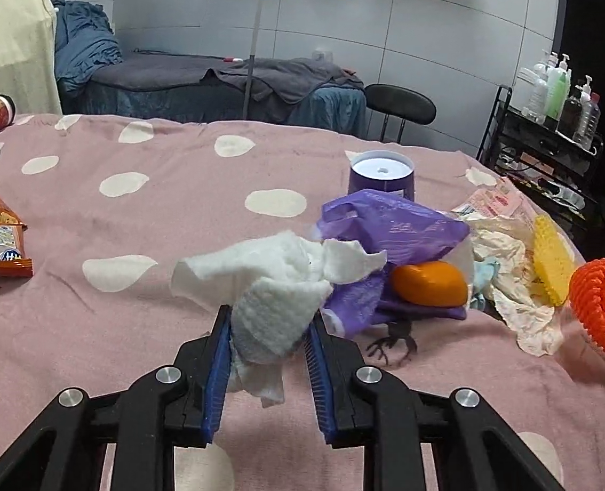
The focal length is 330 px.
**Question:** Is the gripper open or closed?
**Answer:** Partly open, around white cloth

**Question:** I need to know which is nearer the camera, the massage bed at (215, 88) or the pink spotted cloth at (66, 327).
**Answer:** the pink spotted cloth

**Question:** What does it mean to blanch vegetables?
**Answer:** Boil briefly, then chill quickly

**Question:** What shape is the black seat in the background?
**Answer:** Round

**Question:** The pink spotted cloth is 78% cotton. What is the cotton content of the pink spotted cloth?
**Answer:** 78%

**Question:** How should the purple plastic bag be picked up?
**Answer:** Pinch a loose fold gently

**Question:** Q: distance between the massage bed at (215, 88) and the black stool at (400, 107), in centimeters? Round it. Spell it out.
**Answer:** seventy-six centimetres

